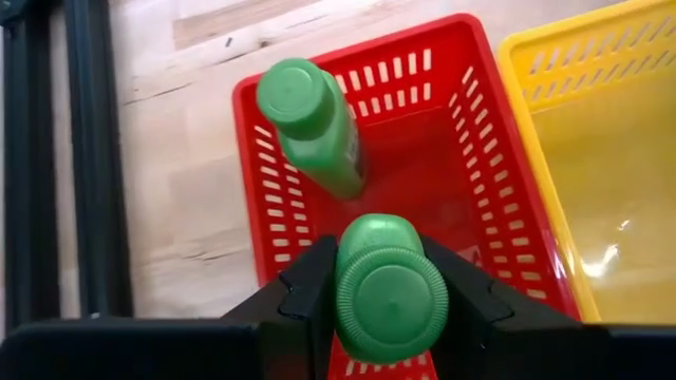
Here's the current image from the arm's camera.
Where along the depth axis is the red tray at (481, 158), counting from the camera, in cm? Format: JSON
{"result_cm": 16.3}

closer to camera: pixel (57, 134) or pixel (443, 263)? Format: JSON
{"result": "pixel (443, 263)"}

What's the distance to pixel (18, 187) from the camera position, in cm? Format: JSON
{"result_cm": 22.4}

Which one is deeper in the image, pixel (502, 160) or pixel (652, 129)? Format: JSON
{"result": "pixel (652, 129)"}

Tell me how far into the scene pixel (581, 228) sits, measured from the camera. [cm] Format: JSON
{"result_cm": 16.9}

How far off is pixel (413, 129) from whoever took this picture, in cm? Format: JSON
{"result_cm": 19.4}

What distance separates pixel (413, 129) from the red tray at (481, 158), in cm? Format: JSON
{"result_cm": 4.5}

